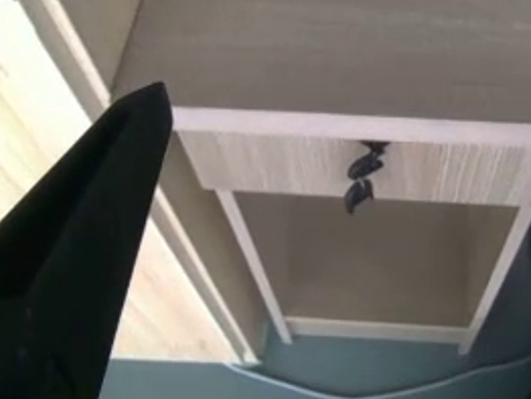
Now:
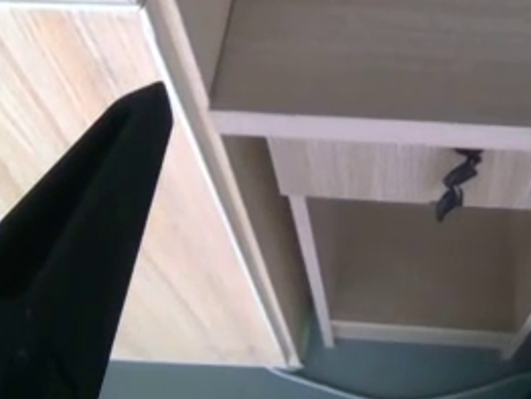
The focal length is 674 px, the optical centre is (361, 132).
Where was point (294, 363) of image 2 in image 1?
[250, 359]
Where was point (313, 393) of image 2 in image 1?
[273, 390]
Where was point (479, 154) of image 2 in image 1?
[383, 146]
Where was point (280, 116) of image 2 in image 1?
[187, 109]
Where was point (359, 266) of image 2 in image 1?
[315, 262]
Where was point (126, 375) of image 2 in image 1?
hidden
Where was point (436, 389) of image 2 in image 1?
[393, 384]
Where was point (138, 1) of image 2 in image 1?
out of view
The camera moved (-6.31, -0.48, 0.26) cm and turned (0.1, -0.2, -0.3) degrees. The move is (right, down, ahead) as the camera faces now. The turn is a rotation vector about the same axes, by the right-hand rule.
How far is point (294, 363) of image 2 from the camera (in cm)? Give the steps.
In image 1: (250, 359)
Lens distortion: small
With the camera's turn undone = (250, 359) rotated by (-0.1, 0.2, 0.3) degrees = (251, 360)
Shift in x = 251 - 294 = -43 px
Pixels from centre = 251 - 361 = -110 px
Depth = (focal length · move right - pixels from centre · move ahead) / shift = (674 · (-6.31) - (-110) · 0.26) / (-43) = (-4252.94 - (-28.6)) / (-43) = -4224.34 / (-43) = 98.2 cm
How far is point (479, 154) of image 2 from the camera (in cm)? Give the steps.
In image 1: (383, 146)
Lens distortion: small
With the camera's turn undone = (383, 146) rotated by (-0.1, 0.2, 0.3) degrees = (385, 147)
Shift in x = 385 - 479 = -94 px
Pixels from centre = 385 - 361 = 24 px
Depth = (focal length · move right - pixels from centre · move ahead) / shift = (674 · (-6.31) - 24 · 0.26) / (-94) = (-4252.94 - 6.24) / (-94) = -4259.18 / (-94) = 45.3 cm
